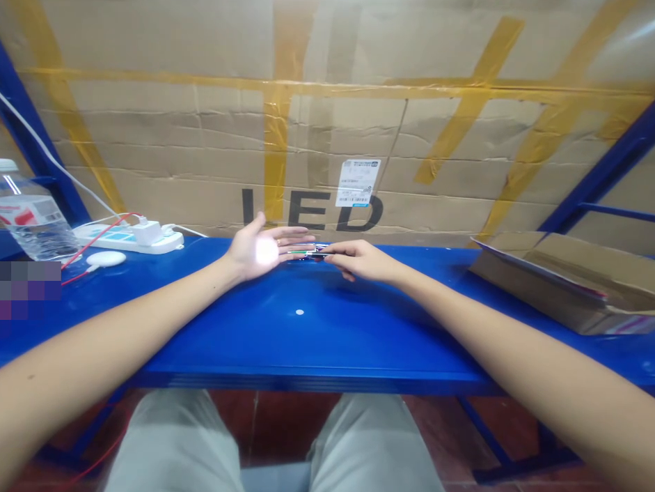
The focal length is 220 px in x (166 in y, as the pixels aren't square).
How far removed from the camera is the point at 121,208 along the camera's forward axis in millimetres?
442

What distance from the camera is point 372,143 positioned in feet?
1.466

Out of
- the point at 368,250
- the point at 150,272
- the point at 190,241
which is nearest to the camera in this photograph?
the point at 368,250

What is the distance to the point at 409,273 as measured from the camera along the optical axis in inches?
12.31

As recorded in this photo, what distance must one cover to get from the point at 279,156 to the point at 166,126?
0.218 metres

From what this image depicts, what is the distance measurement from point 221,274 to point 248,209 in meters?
0.294

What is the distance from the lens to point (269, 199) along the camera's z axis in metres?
0.492

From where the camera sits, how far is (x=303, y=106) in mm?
393

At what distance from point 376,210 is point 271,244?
0.307 meters

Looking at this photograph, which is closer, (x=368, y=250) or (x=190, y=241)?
(x=368, y=250)

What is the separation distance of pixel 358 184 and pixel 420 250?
29.0 cm

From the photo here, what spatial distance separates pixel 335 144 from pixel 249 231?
0.298m

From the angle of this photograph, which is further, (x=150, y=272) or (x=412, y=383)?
(x=412, y=383)

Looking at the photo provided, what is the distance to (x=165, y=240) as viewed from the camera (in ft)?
1.362

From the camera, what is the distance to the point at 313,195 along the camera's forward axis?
19.73 inches

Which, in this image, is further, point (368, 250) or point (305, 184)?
point (305, 184)

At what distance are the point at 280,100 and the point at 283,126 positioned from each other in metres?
0.049

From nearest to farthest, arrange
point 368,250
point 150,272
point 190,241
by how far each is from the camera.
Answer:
1. point 368,250
2. point 150,272
3. point 190,241

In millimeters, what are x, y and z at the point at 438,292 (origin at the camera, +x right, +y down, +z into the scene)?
(132, 76, 301)

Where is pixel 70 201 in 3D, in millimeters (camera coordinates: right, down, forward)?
(-571, -133, 390)

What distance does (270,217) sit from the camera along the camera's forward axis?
0.520 m

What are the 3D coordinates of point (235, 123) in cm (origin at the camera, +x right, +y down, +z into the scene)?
(-17.2, -30.1, 38.2)

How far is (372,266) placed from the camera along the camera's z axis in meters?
0.314
